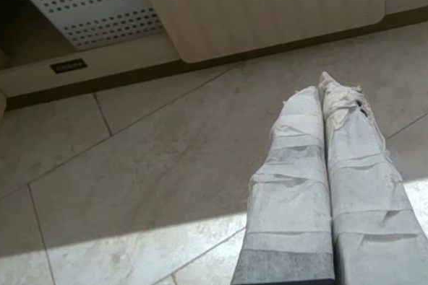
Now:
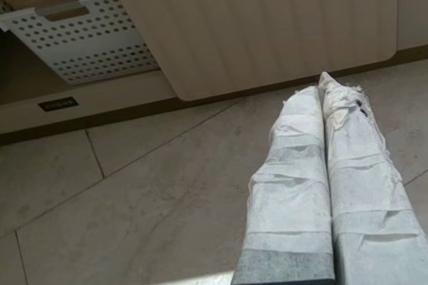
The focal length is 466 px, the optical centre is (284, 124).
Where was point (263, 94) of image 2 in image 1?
[261, 58]
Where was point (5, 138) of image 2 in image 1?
[18, 100]
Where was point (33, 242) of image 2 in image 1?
[45, 193]
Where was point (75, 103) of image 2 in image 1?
[84, 65]
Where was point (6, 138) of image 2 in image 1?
[18, 100]
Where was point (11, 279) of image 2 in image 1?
[25, 226]
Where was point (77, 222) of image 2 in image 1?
[87, 175]
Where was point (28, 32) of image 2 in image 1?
out of view
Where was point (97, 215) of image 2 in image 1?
[105, 168]
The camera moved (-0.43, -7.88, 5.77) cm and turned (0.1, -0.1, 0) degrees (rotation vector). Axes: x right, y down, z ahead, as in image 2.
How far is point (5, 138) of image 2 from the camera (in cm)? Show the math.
In image 1: (18, 100)
Lens distortion: small
Corrected for the turn = (18, 100) rotated by (-0.1, 0.1, 0) degrees = (19, 101)
Parallax in y = 101 − 138 = -37 px
Pixels from centre = 101 − 124 = -23 px
Depth = (focal length × move down − pixels from centre × move ahead) ÷ parallax = (466 × (-7.88) − (-23) × 5.77) ÷ (-37) = (-3672.08 − (-132.71)) ÷ (-37) = -3539.37 ÷ (-37) = 95.7 cm
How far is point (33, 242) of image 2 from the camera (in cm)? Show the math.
In image 1: (45, 193)
Lens distortion: small
Corrected for the turn = (45, 193) rotated by (-0.1, 0.1, 0) degrees = (46, 194)
Parallax in y = 194 − 242 = -48 px
Pixels from centre = 194 − 124 = 70 px
Depth = (focal length × move down − pixels from centre × move ahead) ÷ parallax = (466 × (-7.88) − 70 × 5.77) ÷ (-48) = (-3672.08 − 403.9) ÷ (-48) = -4075.98 ÷ (-48) = 84.9 cm
